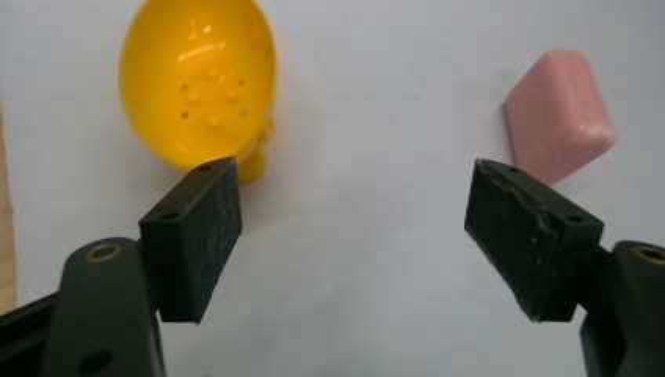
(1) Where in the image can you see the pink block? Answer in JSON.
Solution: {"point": [559, 117]}
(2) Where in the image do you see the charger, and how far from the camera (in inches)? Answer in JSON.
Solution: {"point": null, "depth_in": null}
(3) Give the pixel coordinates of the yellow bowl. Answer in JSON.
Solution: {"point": [199, 84]}
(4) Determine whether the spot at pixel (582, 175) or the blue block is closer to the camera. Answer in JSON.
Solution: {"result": null}
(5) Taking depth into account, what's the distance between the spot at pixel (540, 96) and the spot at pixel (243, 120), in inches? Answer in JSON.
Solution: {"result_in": 7.2}
